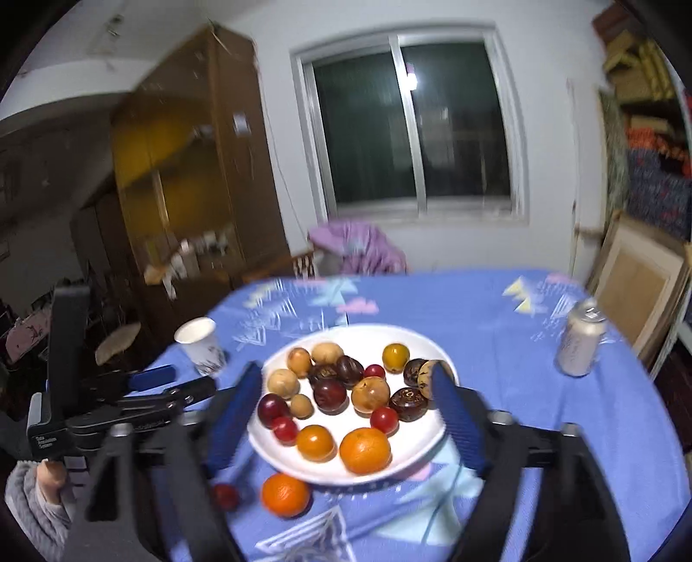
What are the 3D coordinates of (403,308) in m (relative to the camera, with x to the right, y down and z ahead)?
(0.105, 0.025, 0.499)

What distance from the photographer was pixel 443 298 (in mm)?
500

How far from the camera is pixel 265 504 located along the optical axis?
0.175 m

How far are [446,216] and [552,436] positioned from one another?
1385 mm

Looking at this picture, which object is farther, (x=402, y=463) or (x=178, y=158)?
(x=178, y=158)

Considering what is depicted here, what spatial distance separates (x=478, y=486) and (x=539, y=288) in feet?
1.415

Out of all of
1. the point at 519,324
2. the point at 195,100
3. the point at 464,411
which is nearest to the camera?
the point at 464,411

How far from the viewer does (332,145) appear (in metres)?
1.398

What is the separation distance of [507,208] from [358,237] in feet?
2.816

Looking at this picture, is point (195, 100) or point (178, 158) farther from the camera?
point (178, 158)

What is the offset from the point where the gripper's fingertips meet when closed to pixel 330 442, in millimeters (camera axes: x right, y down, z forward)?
(-18, 106, 99)

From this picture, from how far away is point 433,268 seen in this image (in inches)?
54.90

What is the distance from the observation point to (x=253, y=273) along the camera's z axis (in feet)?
4.100

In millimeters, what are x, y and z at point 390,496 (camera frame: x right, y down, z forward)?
(40, 186, 193)

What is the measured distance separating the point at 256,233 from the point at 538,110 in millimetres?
1613

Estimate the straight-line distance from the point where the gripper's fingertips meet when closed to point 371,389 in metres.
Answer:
0.160

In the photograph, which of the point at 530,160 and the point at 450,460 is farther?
the point at 530,160

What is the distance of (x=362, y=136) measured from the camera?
1319mm

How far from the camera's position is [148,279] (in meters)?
1.343

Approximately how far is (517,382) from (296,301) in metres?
0.475

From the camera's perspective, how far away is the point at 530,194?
1042 mm

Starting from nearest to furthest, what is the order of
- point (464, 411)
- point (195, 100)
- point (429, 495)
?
point (464, 411) → point (429, 495) → point (195, 100)

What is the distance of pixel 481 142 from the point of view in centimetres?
112.0

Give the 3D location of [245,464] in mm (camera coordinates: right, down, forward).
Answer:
(-116, 192, 240)

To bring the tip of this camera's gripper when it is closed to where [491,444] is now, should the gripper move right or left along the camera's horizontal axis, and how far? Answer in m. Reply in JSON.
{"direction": "right", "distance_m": 0.043}

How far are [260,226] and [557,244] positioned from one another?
1.611 meters

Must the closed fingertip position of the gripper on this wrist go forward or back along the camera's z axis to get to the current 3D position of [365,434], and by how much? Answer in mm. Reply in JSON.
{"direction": "forward", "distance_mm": 85}
